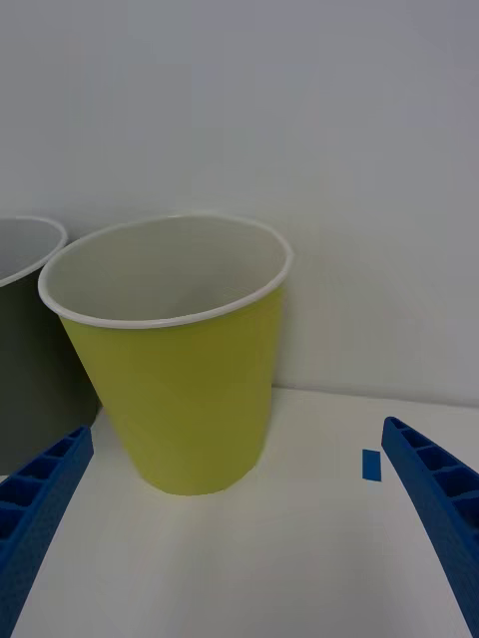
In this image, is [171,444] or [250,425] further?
[250,425]

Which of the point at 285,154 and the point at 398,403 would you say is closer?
the point at 285,154

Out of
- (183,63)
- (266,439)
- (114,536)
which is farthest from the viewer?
(266,439)

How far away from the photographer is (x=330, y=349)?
0.471 metres

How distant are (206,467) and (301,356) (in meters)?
0.186

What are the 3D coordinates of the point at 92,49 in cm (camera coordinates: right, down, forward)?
(-12.8, -24.4, 34.6)

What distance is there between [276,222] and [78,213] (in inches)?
8.88

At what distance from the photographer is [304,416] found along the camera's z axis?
475mm

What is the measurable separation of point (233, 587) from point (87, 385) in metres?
0.258

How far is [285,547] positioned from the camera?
1.139 feet

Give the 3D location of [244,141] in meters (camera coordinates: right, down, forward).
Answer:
(0.009, -0.167, 0.360)

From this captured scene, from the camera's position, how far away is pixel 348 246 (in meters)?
0.395

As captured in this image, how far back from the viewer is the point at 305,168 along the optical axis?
1.190 ft

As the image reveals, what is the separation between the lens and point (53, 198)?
0.437 metres

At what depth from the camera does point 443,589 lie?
0.313 metres

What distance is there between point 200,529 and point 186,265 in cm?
26.6

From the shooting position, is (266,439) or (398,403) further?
(398,403)

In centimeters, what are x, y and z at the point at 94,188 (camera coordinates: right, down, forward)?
(-15.2, -14.3, 41.9)

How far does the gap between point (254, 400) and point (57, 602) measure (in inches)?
9.14

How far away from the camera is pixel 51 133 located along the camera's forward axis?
15.46 inches

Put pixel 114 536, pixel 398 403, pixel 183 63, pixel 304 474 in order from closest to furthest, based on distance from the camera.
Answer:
pixel 183 63, pixel 114 536, pixel 304 474, pixel 398 403

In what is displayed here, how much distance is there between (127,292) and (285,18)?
0.282m

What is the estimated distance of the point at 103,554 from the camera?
34.9cm
